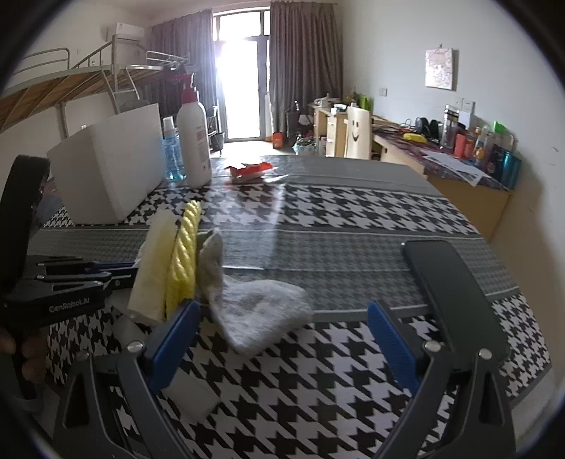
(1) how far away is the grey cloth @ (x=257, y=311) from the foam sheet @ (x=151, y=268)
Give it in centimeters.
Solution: That's roughly 7.9 cm.
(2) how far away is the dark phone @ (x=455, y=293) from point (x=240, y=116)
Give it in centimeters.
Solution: That's roughly 397.9 cm.
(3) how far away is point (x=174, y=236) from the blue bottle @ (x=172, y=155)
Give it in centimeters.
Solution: That's roughly 28.0 cm.
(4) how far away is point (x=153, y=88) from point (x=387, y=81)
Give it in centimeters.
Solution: That's roughly 375.1 cm.
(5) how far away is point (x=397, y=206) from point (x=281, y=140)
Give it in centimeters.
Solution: That's roughly 316.0 cm.
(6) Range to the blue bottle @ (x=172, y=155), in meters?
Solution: Maybe 0.348 m.
